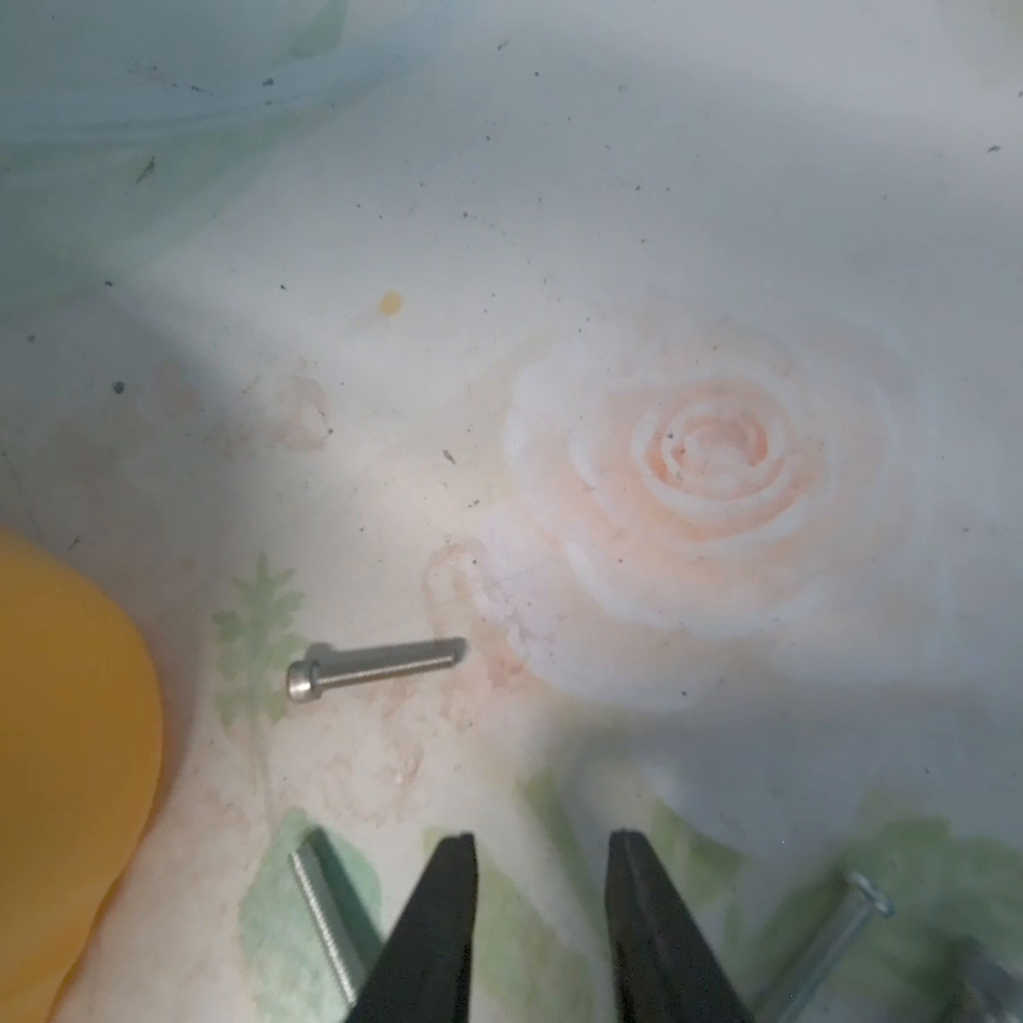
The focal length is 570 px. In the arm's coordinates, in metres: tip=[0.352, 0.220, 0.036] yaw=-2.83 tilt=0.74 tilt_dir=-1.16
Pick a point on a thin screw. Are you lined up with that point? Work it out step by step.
Thin screw: pixel (327, 669)
Spot straight below the gripper: (541, 826)
Error right in the picture ≈ -0.048 m
Error up in the picture ≈ 0.029 m
Picture right, in the arm's axes = (cos(yaw), sin(yaw)) = (cos(-2.83), sin(-2.83)) = (-0.952, -0.307)
Picture up, in the arm's axes = (-sin(yaw), cos(yaw)) = (0.307, -0.952)
Move = error right × picture right + error up × picture up = -0.048 × (-0.952, -0.307) + 0.029 × (0.307, -0.952) = (0.055, -0.013) m
New position = tip + move = (0.352, 0.220) + (0.055, -0.013) = (0.407, 0.207) m
Distance to move = √(0.055² + (-0.013)²) = 0.057 m
Lined up (within 0.02 m)? 0.057 ≥ 0.02, so no
